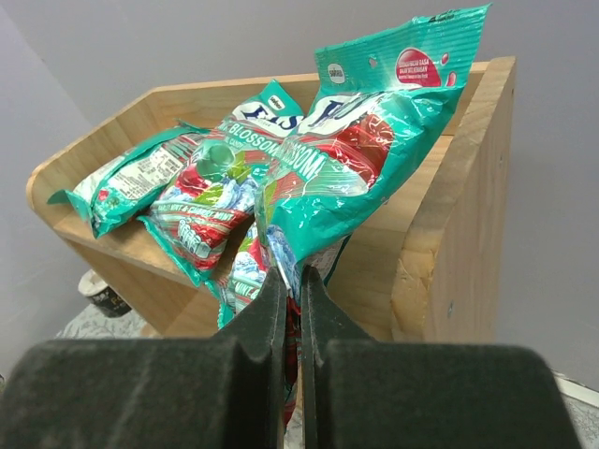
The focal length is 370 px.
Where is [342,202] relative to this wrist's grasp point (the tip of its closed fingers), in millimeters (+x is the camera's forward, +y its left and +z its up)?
(-28, -15, 28)

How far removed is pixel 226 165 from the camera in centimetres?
26.6

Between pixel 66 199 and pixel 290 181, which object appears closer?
pixel 290 181

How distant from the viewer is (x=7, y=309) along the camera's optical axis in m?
0.862

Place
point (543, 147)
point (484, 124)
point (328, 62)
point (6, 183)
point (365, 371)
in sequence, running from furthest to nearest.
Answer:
point (6, 183) → point (543, 147) → point (484, 124) → point (328, 62) → point (365, 371)

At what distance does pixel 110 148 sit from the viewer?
413 mm

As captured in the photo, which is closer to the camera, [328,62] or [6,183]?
[328,62]

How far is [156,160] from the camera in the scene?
343 mm

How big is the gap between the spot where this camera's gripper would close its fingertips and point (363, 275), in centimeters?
7.3

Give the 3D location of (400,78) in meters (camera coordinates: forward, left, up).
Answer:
(0.131, -0.036, 0.054)

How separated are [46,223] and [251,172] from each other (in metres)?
0.268

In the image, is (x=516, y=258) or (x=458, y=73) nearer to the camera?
(x=458, y=73)

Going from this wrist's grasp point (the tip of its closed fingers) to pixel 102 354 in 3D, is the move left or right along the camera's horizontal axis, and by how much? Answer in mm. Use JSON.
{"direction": "left", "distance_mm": 17}

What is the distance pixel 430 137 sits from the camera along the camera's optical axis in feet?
0.403

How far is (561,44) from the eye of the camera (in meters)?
0.286

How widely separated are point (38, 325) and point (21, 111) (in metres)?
0.521

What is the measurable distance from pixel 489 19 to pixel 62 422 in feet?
1.241

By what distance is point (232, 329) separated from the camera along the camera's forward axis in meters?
0.084

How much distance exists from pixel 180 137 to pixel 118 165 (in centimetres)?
6.3

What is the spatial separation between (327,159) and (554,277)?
420 millimetres

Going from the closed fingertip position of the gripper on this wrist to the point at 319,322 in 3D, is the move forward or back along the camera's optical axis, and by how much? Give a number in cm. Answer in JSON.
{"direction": "back", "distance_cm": 6.1}

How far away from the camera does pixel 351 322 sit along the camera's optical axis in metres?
0.089

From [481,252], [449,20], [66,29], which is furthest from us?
[66,29]

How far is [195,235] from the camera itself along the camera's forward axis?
0.768ft

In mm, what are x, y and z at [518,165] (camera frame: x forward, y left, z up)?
(366, -220, 64)

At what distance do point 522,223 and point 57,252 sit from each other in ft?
3.286

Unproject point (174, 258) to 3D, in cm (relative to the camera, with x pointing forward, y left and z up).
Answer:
(26.0, 8.9, -2.1)
